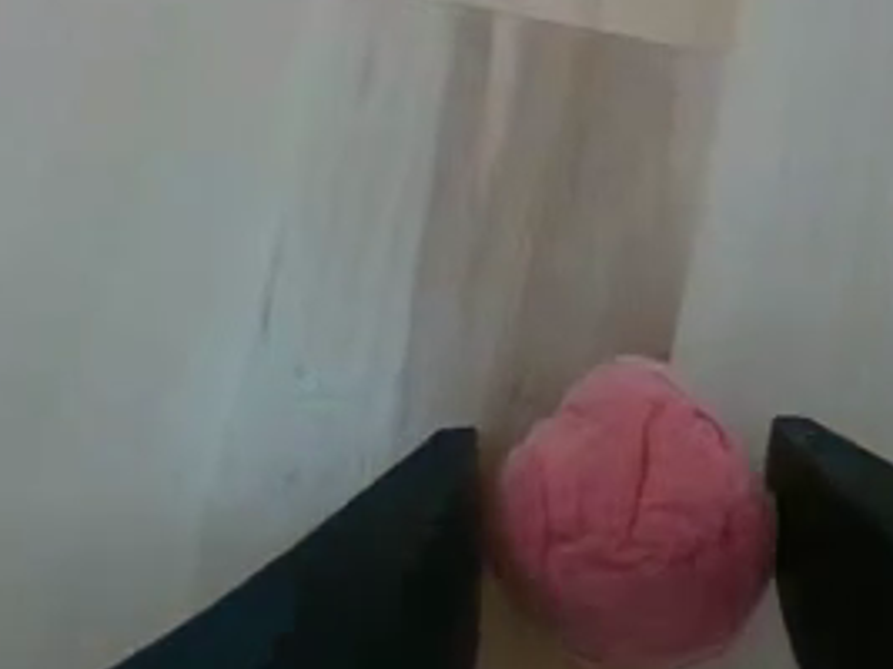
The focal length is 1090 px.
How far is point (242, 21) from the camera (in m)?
0.12
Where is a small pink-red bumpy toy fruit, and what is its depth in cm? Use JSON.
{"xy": [630, 503], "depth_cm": 9.2}
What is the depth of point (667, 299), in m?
0.12
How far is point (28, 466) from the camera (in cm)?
11.3
